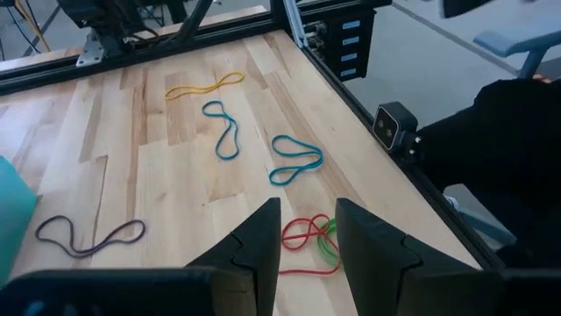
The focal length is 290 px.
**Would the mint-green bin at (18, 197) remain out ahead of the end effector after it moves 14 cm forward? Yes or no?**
yes

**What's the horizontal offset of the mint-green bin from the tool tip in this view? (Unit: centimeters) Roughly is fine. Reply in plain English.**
Maybe 32 cm to the left.

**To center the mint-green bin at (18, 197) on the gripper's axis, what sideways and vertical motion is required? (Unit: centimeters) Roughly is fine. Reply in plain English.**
The gripper should go 32 cm to the left and 10 cm down.

